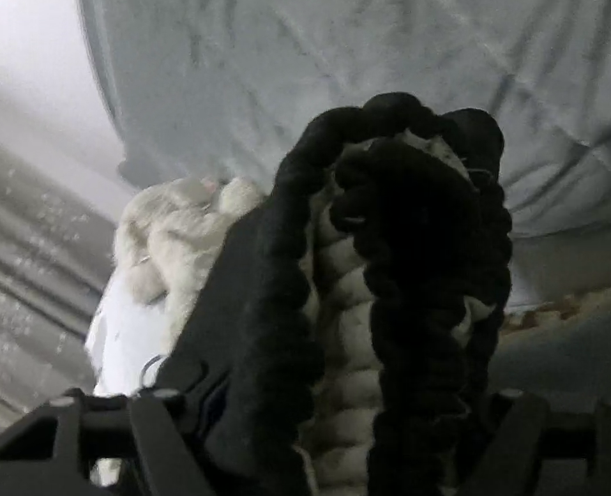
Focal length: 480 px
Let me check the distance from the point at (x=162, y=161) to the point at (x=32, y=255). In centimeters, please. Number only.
168.7
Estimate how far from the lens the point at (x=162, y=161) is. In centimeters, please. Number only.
104.5
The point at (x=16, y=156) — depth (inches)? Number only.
90.8
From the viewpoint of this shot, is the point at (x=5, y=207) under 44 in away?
no
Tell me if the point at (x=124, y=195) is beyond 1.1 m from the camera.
yes
